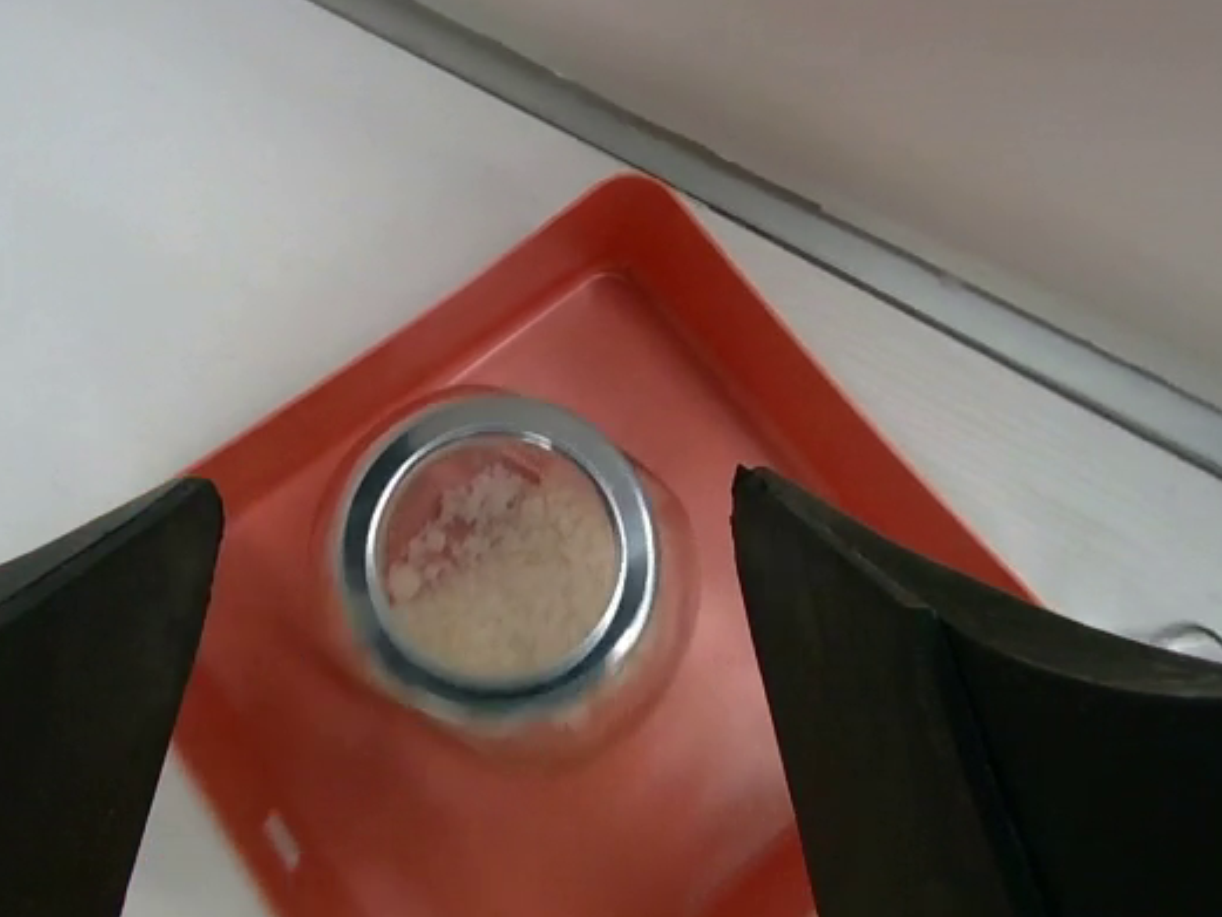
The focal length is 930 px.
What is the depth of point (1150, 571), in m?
0.292
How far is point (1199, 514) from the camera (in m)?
0.299
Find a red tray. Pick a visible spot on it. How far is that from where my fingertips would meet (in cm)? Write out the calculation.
Where the fingertips would meet: at (473, 492), depth ≈ 14.9 cm
Red tray: at (620, 317), depth ≈ 31.7 cm
Forward = object depth - fingertip depth = 31.7 - 14.9 = 16.8 cm
Right of the fingertips ≈ 4.4 cm
Down from the fingertips ≈ -3.8 cm
Distance = sqrt(forward^2 + right^2 + down^2) = sqrt(16.8^2 + 4.4^2 + (-3.8)^2) = 17.8 cm
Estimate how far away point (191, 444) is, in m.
0.308
